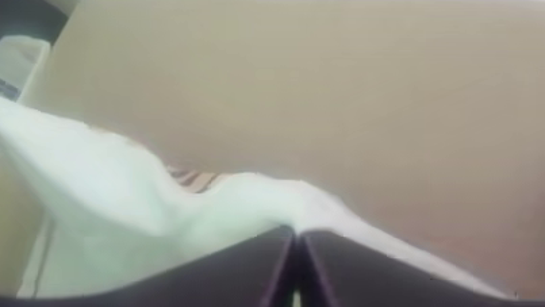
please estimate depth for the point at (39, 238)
23.0 inches or so.
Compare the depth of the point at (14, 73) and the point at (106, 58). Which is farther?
Farther: the point at (14, 73)
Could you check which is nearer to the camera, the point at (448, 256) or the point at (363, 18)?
The point at (448, 256) is in front.
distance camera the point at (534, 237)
10.8 inches or so.
